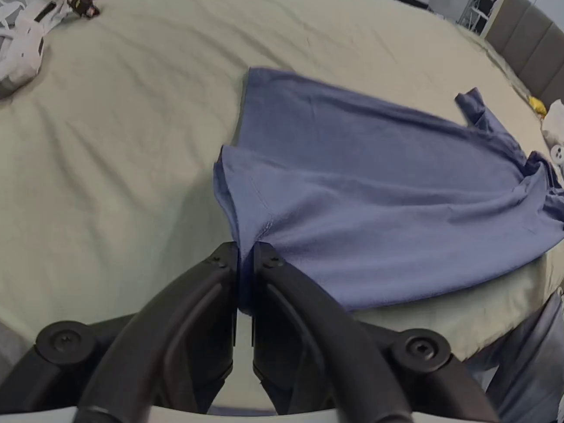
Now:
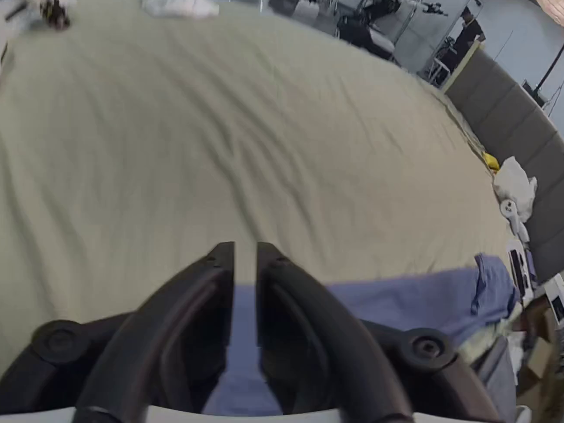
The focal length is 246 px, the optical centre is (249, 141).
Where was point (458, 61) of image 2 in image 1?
[492, 5]
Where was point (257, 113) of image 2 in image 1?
[290, 61]
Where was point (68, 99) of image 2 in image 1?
[107, 72]
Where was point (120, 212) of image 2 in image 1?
[164, 158]
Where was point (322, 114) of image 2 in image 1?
[356, 58]
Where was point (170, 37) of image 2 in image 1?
[197, 7]
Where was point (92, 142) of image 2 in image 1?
[134, 103]
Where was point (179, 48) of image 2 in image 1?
[208, 15]
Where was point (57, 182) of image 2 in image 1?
[104, 140]
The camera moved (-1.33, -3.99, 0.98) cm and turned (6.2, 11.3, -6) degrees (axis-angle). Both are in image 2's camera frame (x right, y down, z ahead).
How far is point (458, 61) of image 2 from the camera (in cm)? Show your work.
In image 1: (492, 5)
Lens distortion: too large to triangulate
Estimated depth ≈ 277.8 cm
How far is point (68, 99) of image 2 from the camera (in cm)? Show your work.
In image 1: (107, 72)
Lens distortion: too large to triangulate
Estimated depth ≈ 30.0 cm
